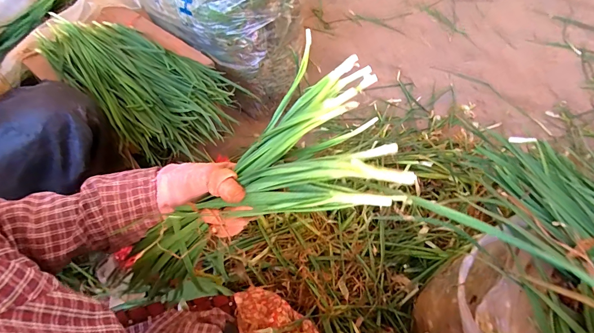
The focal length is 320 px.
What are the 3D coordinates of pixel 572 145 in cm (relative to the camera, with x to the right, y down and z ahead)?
(87.5, -6.7, 100.4)

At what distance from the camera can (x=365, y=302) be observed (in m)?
0.634

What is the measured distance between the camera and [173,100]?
2.304ft

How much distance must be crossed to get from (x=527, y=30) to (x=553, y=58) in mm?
191

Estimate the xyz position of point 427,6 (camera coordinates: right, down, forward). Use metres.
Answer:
(0.622, -0.765, 1.505)

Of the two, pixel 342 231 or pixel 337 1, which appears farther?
pixel 337 1

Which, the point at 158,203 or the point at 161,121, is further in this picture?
the point at 161,121

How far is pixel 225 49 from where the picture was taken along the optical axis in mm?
868

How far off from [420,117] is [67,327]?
41.50 inches

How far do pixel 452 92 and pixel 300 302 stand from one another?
3.056 ft

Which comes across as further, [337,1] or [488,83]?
[337,1]

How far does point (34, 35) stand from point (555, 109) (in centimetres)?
158.5

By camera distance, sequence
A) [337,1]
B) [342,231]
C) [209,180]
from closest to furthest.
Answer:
[209,180] → [342,231] → [337,1]

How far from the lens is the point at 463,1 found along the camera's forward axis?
1504 millimetres

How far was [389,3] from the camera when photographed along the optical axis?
151.8cm

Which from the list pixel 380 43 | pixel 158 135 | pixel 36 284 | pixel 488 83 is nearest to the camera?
pixel 36 284

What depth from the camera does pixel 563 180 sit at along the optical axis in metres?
0.410

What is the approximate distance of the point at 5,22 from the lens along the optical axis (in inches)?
38.84

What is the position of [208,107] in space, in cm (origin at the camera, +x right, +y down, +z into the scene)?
(-20.2, -13.6, 72.0)

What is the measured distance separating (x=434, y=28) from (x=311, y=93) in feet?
4.448

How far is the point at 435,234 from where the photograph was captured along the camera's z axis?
0.710 metres

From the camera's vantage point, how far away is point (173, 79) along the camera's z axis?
0.754m

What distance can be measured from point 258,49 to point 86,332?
0.757 metres
